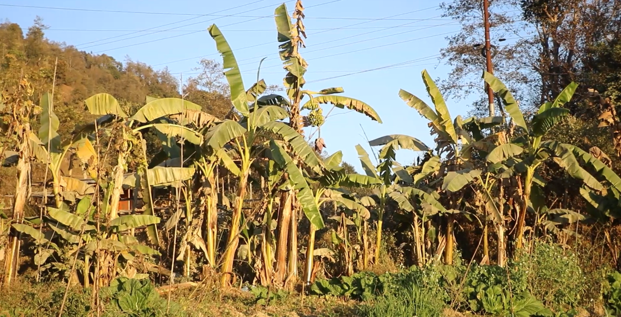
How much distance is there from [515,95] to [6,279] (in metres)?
20.0

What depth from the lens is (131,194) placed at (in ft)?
48.2

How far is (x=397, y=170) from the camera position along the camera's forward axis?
13.2m

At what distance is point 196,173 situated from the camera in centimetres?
1194

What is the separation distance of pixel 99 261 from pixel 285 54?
5.37 m

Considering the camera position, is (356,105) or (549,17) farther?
(549,17)

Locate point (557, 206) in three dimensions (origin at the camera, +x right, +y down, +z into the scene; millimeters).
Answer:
(5677, 1108, 13797)

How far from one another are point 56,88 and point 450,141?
17.8 m

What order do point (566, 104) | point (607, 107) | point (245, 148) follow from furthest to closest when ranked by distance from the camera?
point (566, 104) → point (607, 107) → point (245, 148)

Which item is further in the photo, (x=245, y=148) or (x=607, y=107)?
(x=607, y=107)

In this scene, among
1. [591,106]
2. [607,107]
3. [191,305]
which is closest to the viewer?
[191,305]

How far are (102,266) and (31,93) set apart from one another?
3044 mm

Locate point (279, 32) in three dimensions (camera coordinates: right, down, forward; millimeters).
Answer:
(-585, -2379, 11305)

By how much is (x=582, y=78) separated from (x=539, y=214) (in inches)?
328

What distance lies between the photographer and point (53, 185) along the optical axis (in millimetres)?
10938

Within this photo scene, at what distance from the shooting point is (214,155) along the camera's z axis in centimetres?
1092

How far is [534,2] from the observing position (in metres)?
22.3

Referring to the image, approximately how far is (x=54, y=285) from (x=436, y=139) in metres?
8.33

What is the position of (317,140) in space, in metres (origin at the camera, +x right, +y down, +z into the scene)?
(0.13, -0.36, 11.90)

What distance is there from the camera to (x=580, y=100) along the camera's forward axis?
20.1 metres

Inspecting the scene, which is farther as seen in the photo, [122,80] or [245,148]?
[122,80]

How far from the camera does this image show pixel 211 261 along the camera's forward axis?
11.0 meters

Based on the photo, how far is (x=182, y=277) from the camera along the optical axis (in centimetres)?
1120
